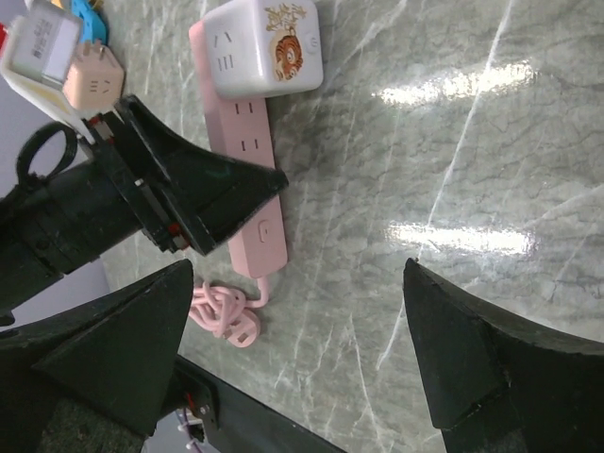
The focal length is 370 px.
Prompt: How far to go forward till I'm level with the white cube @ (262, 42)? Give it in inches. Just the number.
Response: 5.5

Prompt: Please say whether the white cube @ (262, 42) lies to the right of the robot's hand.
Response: No.

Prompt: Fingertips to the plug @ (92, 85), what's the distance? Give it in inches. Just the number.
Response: 16.7

